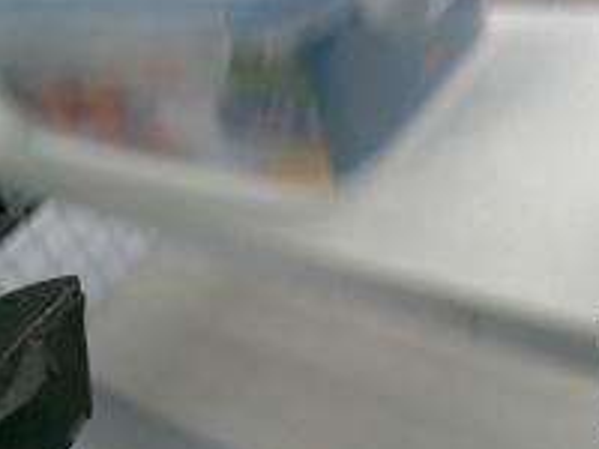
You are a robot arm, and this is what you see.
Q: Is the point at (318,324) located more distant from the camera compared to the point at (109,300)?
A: No
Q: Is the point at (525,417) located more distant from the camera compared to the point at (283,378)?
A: No
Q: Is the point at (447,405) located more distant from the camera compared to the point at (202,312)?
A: No
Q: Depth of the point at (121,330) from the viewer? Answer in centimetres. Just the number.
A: 46.3
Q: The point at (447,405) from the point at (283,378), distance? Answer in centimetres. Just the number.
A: 10.1
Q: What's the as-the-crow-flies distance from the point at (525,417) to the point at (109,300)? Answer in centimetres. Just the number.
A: 31.2
